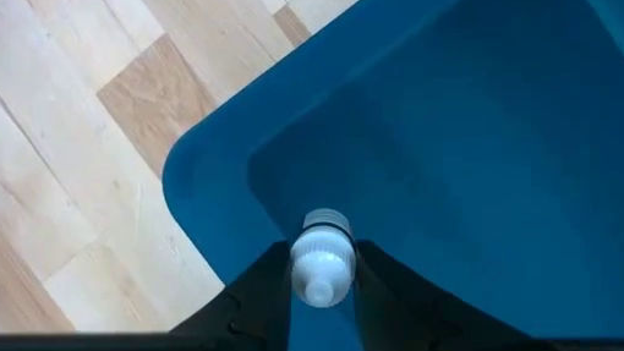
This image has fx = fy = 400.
Question: Give me the direct distance from the point at column 113, row 177 to the small white-capped food coloring bottle at column 322, row 258. No need to be exact.
Answer: 146 millimeters

Question: How far from the camera would you say the point at column 201, row 175 is? No need to be exact.
Answer: 149 millimeters

Question: Distance from camera to the small white-capped food coloring bottle at column 322, row 258: does it exceed 200 millimeters? Return a boolean.
Answer: false

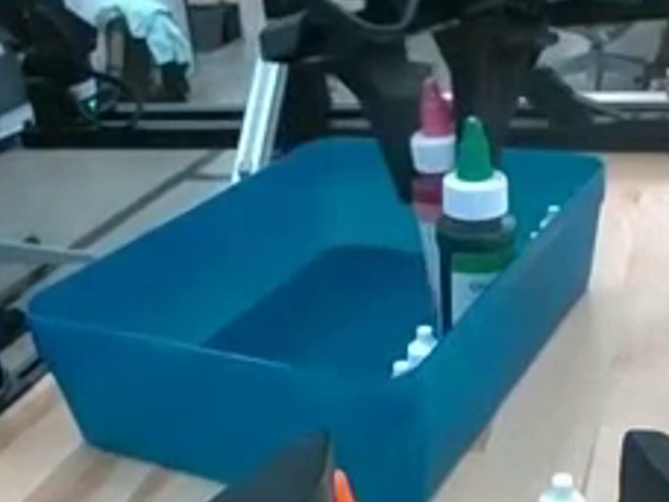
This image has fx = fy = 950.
Question: Give me the direct distance from the point at column 121, row 450 to the point at column 450, row 368. No need to be exact.
Answer: 152 millimeters

Question: How far from the camera would you say the point at column 289, row 280 is? No need to be exact.
Answer: 570 millimeters

Question: Distance from camera to the point at column 470, row 312: does it exceed 500 millimeters? Return a boolean.
Answer: false

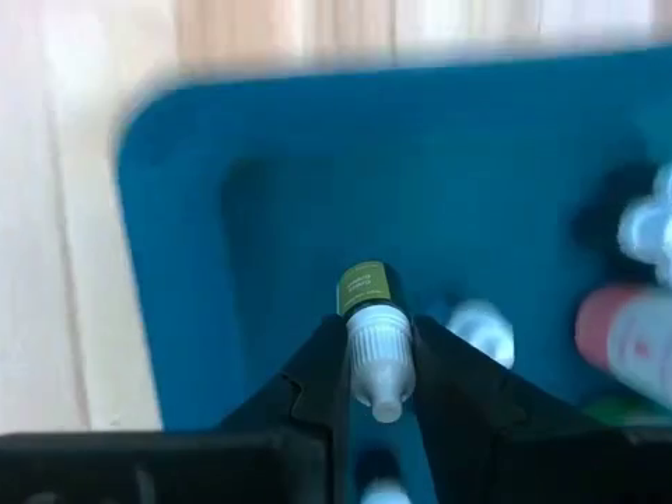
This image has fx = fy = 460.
Question: Give me the direct distance from the dark teal tray at column 237, row 252 to the small food coloring bottle at column 368, row 329. No need to be exact.
Answer: 83 millimeters

Question: How far from the camera would you say the small food coloring bottle at column 368, row 329 is? No need to be exact.
Answer: 98 millimeters

Question: Distance from camera to the dark teal tray at column 237, row 252: does it exceed 400 millimeters? Return a boolean.
Answer: false

